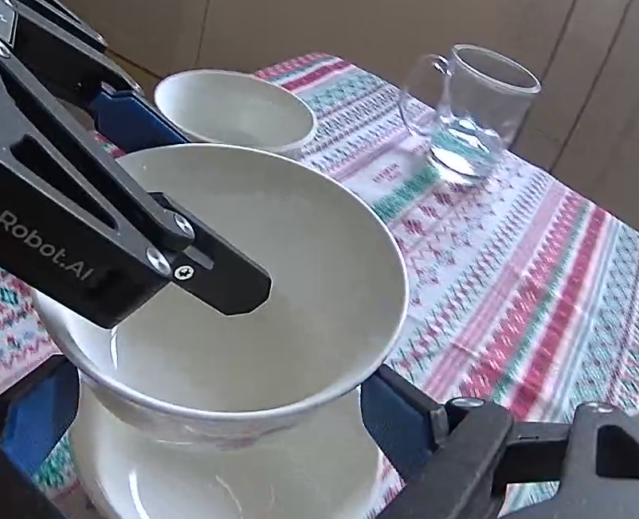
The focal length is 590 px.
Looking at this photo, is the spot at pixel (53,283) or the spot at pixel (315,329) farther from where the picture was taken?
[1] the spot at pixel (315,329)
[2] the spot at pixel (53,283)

1

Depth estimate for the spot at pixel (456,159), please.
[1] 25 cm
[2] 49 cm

2

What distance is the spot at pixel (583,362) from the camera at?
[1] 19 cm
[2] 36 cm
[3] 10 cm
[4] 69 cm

2

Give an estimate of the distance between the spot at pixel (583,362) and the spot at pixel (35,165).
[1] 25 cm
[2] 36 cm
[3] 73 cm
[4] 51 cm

2

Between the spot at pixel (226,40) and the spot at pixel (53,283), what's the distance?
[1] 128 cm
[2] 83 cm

1

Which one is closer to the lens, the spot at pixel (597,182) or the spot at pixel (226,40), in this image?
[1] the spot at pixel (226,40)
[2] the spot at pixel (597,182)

2

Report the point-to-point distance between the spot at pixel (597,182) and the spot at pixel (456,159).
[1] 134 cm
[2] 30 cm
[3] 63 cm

3

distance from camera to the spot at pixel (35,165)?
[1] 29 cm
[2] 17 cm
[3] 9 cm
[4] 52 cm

3

